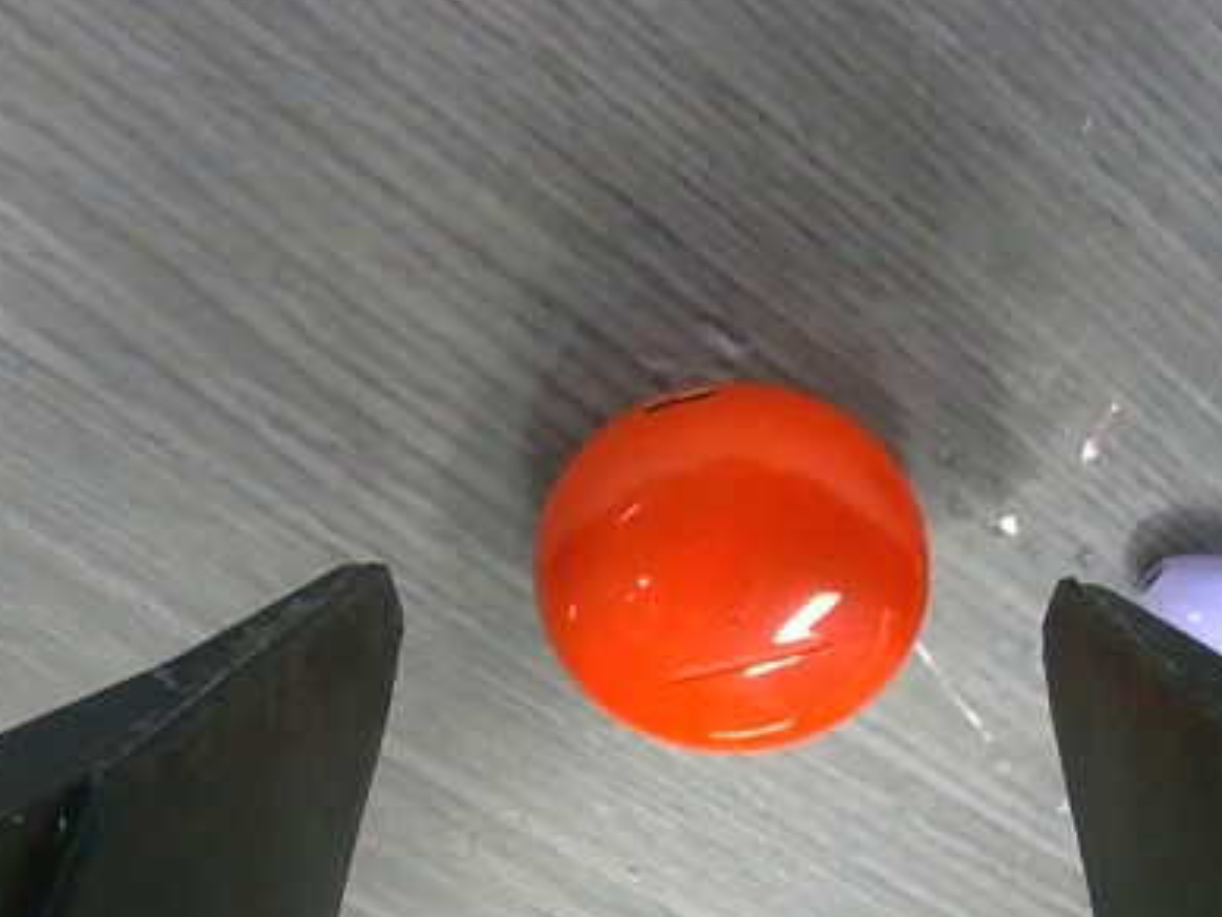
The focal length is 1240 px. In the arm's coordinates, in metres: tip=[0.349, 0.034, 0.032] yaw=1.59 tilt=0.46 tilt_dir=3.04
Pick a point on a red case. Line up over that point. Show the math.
Red case: pixel (735, 565)
Spot straight below the gripper: (715, 598)
Gap right in the image ≈ 0.002 m
Gap up in the image ≈ 0.007 m
Image right, in the arm's axes = (cos(yaw), sin(yaw)) = (cos(1.59), sin(1.59)) = (-0.019, 1.000)
Image up, in the arm's axes = (-sin(yaw), cos(yaw)) = (-1.000, -0.019)
Move = gap right × image right + gap up × image up = 0.002 × (-0.019, 1.000) + 0.007 × (-1.000, -0.019) = (-0.007, 0.002) m
Goal = tip + move = (0.349, 0.034) + (-0.007, 0.002) = (0.342, 0.036) m
Distance to move = √((-0.007)² + 0.002²) = 0.007 m
Lined up already (within 0.02 m)? 0.007 < 0.02, so yes
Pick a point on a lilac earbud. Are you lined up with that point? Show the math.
Lilac earbud: pixel (1207, 606)
Spot straight below the gripper: (715, 598)
Gap right in the image ≈ 0.065 m
Gap up in the image ≈ -0.006 m
Image right, in the arm's axes = (cos(yaw), sin(yaw)) = (cos(1.59), sin(1.59)) = (-0.019, 1.000)
Image up, in the arm's axes = (-sin(yaw), cos(yaw)) = (-1.000, -0.019)
Move = gap right × image right + gap up × image up = 0.065 × (-0.019, 1.000) + (-0.006) × (-1.000, -0.019) = (0.005, 0.065) m
Goal = tip + move = (0.349, 0.034) + (0.005, 0.065) = (0.354, 0.099) m
Distance to move = √(0.005² + 0.065²) = 0.065 m
Lined up (within 0.02 m)? 0.065 ≥ 0.02, so no
